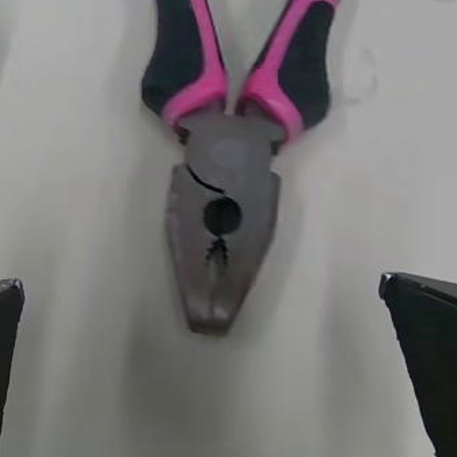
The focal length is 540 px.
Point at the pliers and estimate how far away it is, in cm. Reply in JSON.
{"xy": [228, 209], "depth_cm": 13.3}
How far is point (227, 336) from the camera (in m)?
0.13
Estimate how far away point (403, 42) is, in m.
0.16
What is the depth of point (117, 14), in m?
0.16
